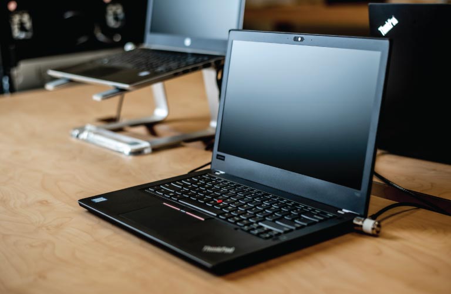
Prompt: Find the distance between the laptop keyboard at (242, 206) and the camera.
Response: around 108.2 cm

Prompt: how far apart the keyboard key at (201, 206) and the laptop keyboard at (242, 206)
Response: around 5.4 cm

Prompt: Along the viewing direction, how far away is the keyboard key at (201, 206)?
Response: around 108.6 cm

